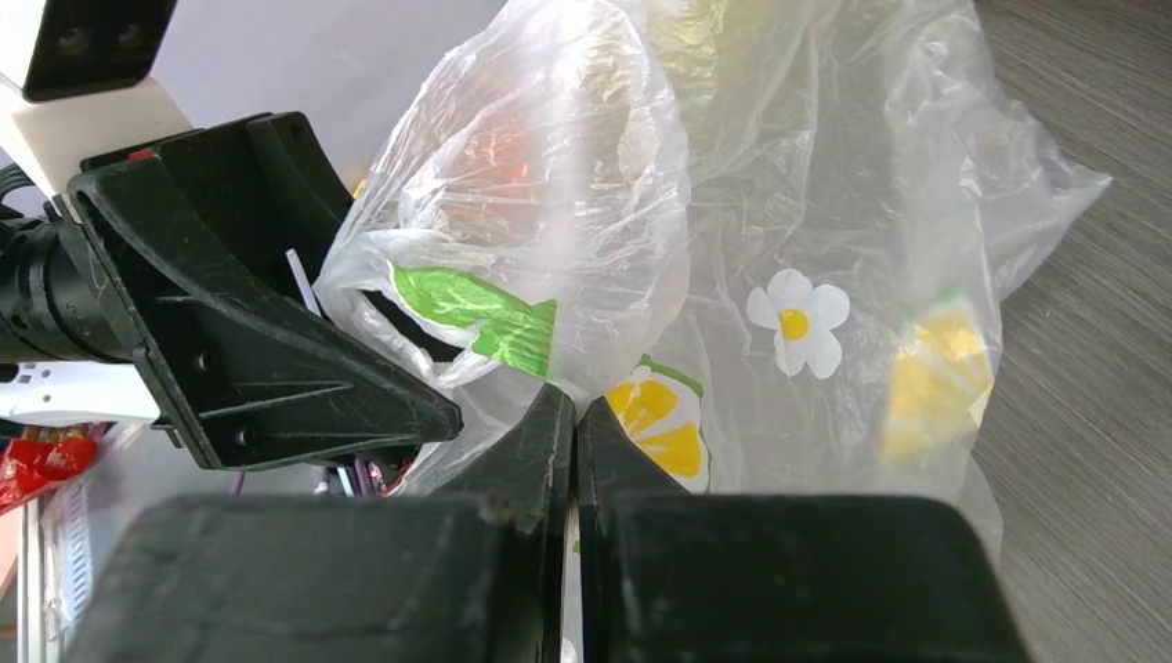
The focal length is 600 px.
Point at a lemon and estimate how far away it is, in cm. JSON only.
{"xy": [941, 372], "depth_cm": 33.8}
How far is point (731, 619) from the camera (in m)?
0.030
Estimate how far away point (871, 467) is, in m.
0.333
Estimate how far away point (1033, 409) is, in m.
0.347
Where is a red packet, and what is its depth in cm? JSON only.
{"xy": [54, 466], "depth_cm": 71.0}
